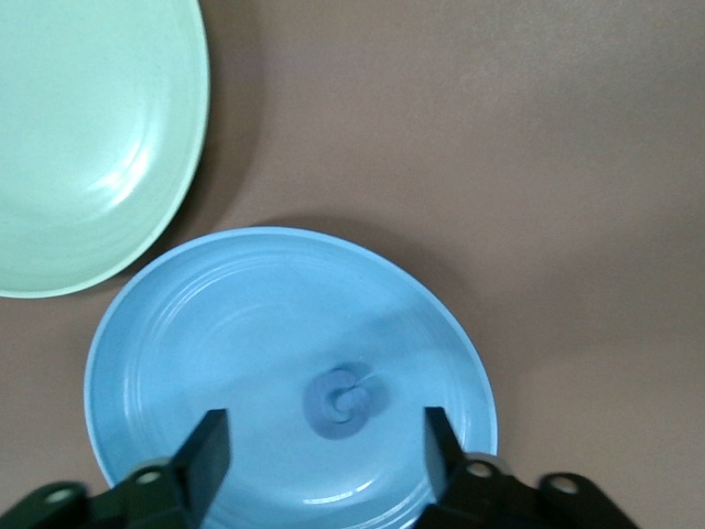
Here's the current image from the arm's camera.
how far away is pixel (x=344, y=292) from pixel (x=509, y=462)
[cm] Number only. 12.7
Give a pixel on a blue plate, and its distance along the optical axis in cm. (x=219, y=332), 22.3 cm
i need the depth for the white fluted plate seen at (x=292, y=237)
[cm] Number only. No white fluted plate in this image.
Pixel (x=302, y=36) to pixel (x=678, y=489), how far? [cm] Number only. 28.8
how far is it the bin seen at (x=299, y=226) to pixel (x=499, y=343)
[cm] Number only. Not in frame.
